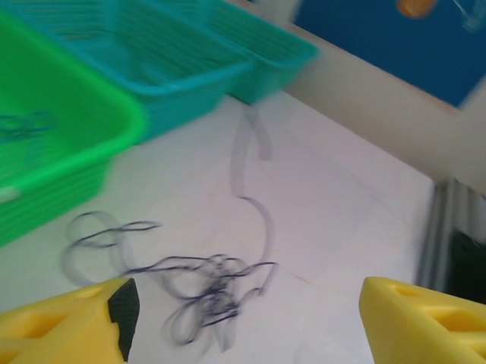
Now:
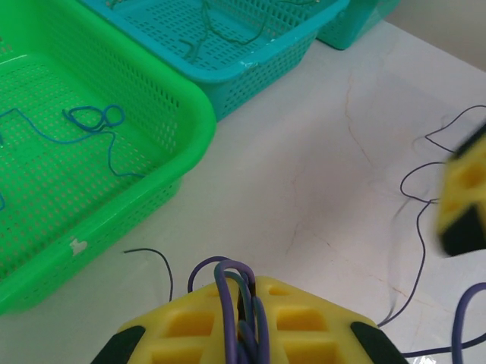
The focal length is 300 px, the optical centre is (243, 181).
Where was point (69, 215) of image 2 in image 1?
out of view
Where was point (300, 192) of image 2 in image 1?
[215, 201]
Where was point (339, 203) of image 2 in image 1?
[248, 211]
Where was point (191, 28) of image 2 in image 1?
[122, 71]
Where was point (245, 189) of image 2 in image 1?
[166, 195]
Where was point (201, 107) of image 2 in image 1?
[134, 109]
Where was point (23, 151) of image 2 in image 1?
out of view
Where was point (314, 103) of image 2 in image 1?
[227, 138]
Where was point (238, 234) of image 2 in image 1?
[158, 231]
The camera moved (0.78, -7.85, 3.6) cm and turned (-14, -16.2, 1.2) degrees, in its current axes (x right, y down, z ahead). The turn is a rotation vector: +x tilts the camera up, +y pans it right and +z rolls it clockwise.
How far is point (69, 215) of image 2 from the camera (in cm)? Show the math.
In image 1: out of view, so can't triangulate
Estimated depth: about 28.4 cm
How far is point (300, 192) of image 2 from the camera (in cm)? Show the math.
In image 1: (215, 201)
Lens distortion: small
Corrected for the turn = (215, 201) rotated by (14, 16.2, -1.2) degrees = (301, 126)
Parallax in y = 126 - 192 = -66 px
Pixels from centre = 126 - 181 = -55 px
Depth = (focal length * move down - pixels from centre * move ahead) / parallax = (300 * (-7.85) - (-55) * 3.6) / (-66) = (-2355 - (-198)) / (-66) = -2157 / (-66) = 32.7 cm
